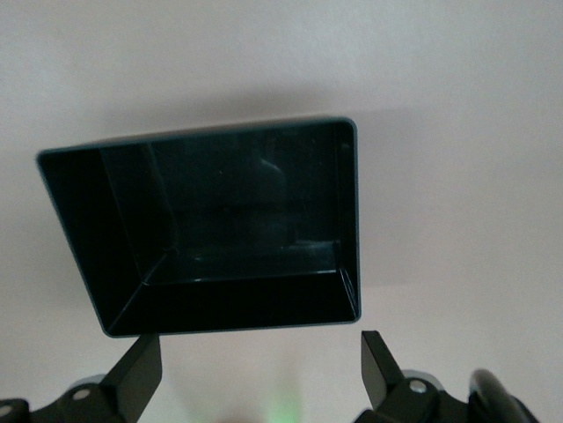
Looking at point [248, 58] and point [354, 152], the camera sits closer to point [354, 152].
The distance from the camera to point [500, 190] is 44 cm.
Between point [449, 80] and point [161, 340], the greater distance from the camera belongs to point [161, 340].
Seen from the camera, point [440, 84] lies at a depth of 39 cm.
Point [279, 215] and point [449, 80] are 26 cm apart.
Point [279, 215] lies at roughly 45 cm from the camera.
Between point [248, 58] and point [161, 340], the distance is 45 cm.
